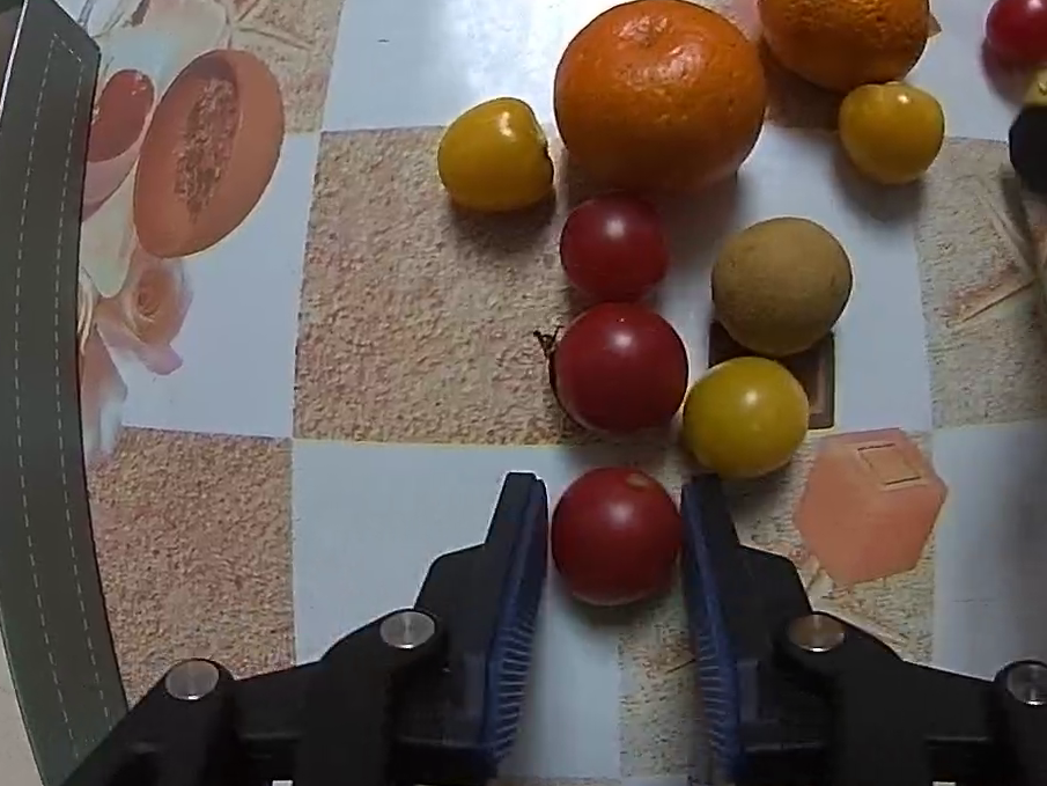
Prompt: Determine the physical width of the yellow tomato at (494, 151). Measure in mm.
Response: 21 mm.

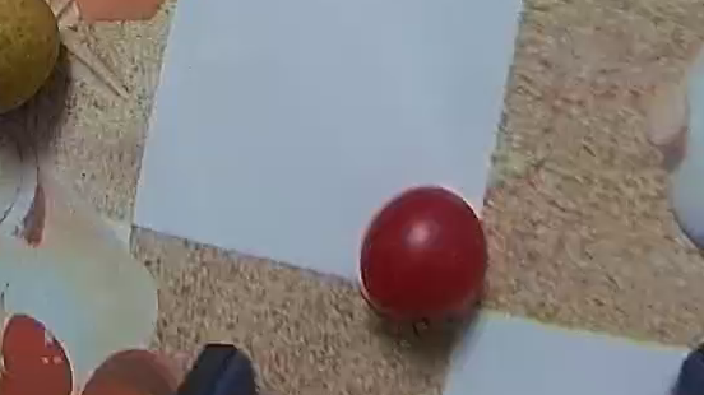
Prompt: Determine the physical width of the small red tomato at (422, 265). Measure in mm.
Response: 19 mm.

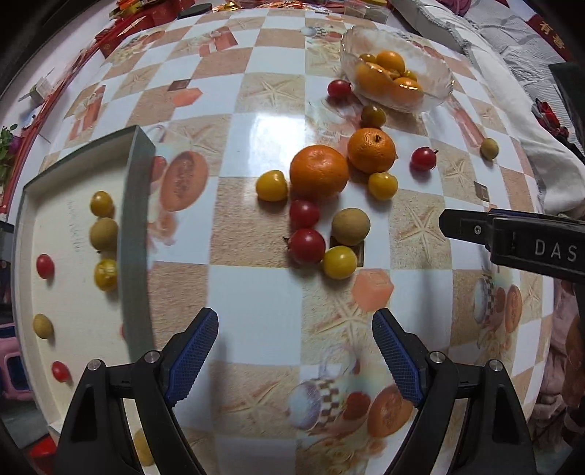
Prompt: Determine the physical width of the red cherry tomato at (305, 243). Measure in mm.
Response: 23 mm.

